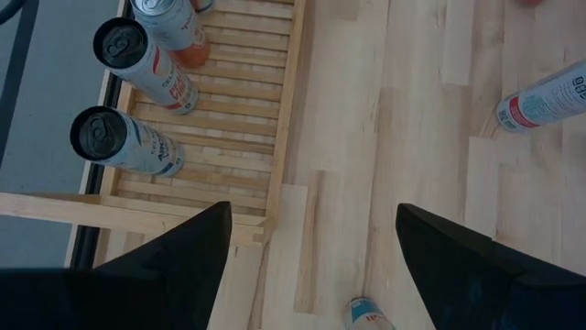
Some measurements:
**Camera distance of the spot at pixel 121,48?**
29.7 centimeters, roughly.

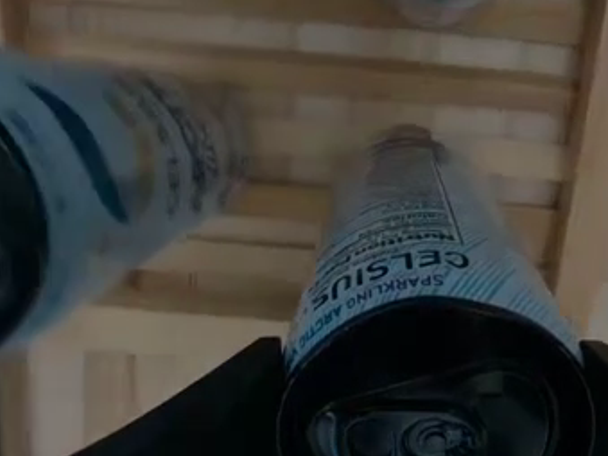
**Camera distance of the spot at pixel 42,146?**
10.4 centimeters, roughly.

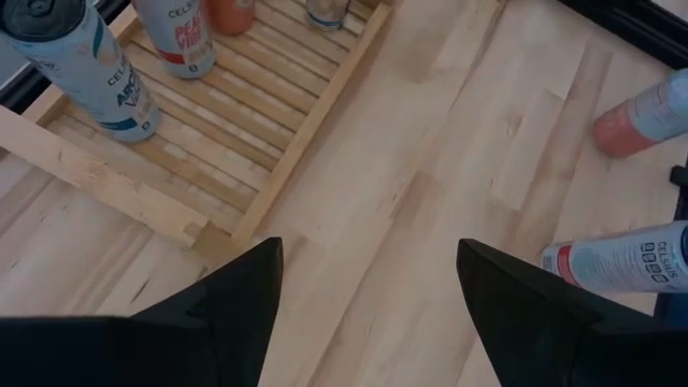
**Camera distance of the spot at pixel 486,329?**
9.1 centimeters, roughly.

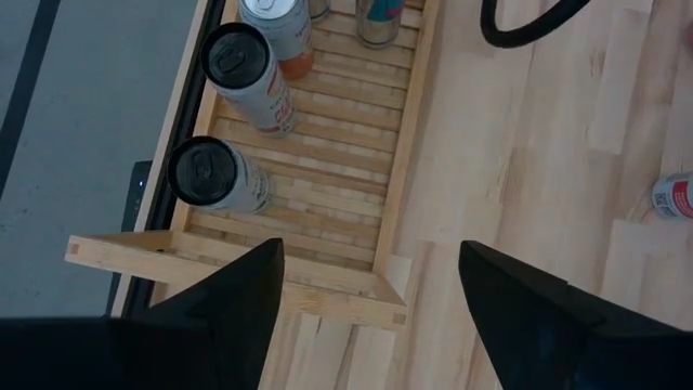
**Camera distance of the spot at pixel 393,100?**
42.9 centimeters, roughly.

